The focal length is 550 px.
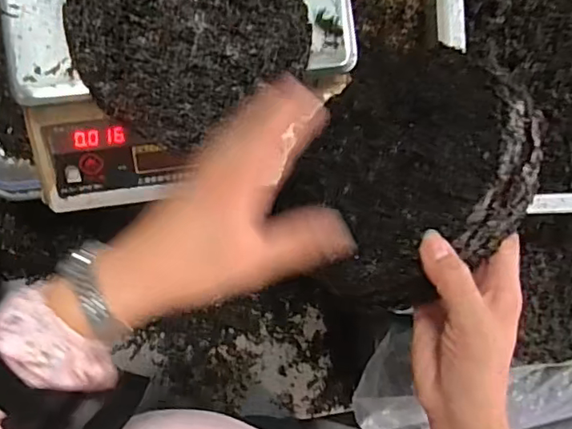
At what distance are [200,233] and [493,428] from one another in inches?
8.70

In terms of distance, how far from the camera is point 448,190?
377 millimetres

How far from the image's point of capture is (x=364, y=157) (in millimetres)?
453

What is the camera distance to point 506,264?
0.38m

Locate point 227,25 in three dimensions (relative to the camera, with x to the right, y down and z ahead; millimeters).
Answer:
(-55, -168, 494)

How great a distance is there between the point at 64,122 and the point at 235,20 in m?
0.19

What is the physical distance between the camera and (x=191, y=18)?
0.49 metres

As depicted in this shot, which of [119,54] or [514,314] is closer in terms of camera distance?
[514,314]

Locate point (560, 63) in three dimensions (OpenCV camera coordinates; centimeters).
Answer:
(29.6, -16.4, 64.6)

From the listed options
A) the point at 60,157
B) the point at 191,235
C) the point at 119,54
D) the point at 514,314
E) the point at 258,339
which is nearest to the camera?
the point at 191,235

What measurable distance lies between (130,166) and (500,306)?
372 millimetres

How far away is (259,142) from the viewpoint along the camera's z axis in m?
0.35

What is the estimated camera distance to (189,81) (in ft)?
1.59

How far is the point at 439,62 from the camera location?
1.418 ft

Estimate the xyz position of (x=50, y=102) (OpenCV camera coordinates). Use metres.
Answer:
(-0.220, -0.104, 0.497)

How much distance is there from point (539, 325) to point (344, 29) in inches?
16.02

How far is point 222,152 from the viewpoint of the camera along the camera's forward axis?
34.7 centimetres

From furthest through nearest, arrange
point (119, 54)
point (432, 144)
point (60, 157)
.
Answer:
point (60, 157) → point (119, 54) → point (432, 144)

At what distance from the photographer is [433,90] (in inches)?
16.91

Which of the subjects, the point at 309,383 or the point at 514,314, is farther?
the point at 309,383

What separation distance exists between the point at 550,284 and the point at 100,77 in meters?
0.55

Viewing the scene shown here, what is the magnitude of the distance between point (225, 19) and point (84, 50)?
0.13 meters
